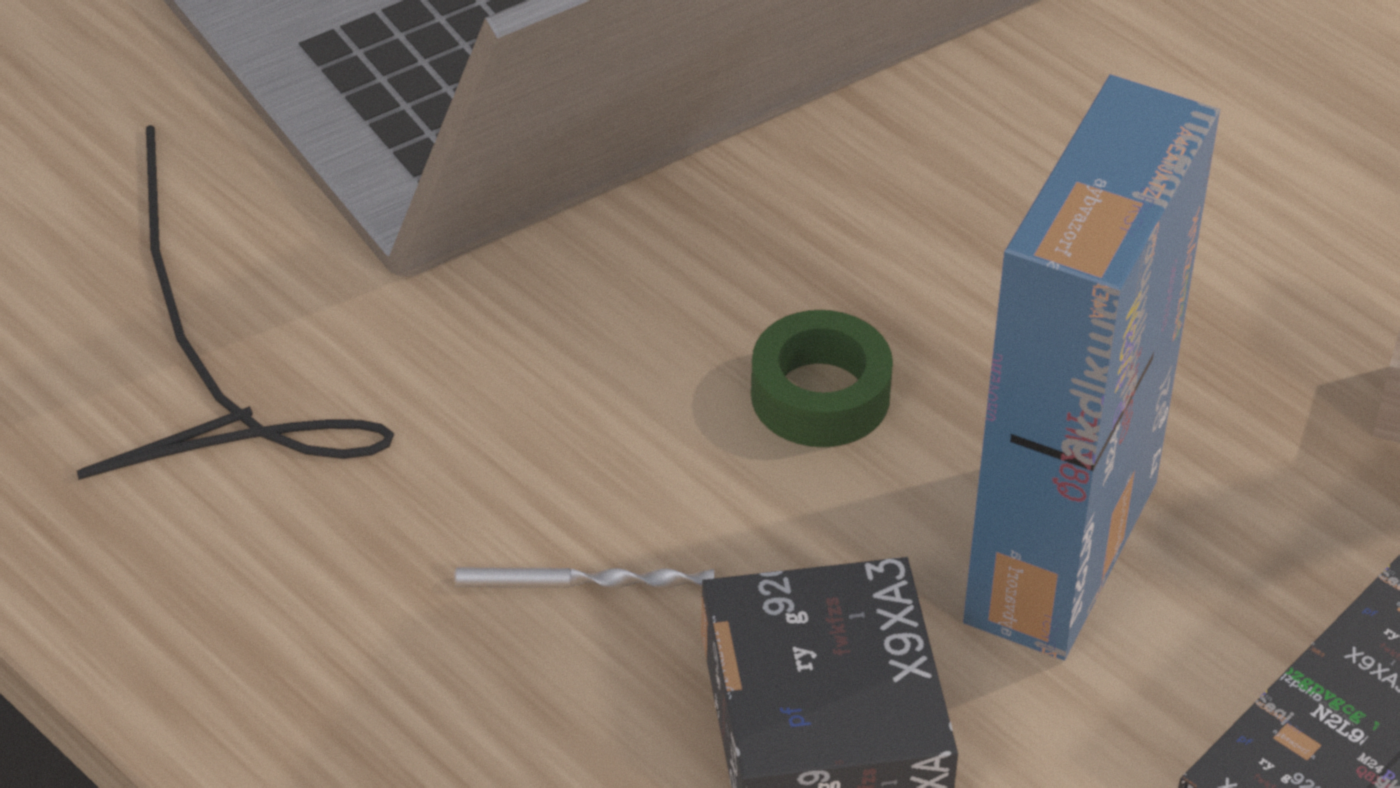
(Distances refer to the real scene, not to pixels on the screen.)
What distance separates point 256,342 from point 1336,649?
41.1 centimetres

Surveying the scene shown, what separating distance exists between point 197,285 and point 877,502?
0.274 metres

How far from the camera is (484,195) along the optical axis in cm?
120.6

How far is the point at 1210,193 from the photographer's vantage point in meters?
1.284

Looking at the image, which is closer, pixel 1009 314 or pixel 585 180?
pixel 1009 314

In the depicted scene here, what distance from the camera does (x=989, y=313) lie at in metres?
1.238

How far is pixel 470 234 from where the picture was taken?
1.241 m

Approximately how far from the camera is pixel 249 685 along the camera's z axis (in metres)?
1.115

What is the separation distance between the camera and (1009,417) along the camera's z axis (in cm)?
105.3

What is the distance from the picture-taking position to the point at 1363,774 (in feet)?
3.477

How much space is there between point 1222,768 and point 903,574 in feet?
0.415

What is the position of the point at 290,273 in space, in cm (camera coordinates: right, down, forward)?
(-15.5, -4.6, 124.8)

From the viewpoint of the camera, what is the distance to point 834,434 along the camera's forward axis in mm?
1186

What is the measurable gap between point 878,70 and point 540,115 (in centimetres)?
21.6

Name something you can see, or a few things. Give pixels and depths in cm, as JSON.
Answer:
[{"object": "box", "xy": [1086, 362], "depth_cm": 102.1}]

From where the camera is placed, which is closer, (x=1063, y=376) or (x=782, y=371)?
(x=1063, y=376)

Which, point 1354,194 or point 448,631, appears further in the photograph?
point 1354,194

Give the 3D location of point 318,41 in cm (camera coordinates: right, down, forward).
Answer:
(-15.3, -14.1, 131.9)
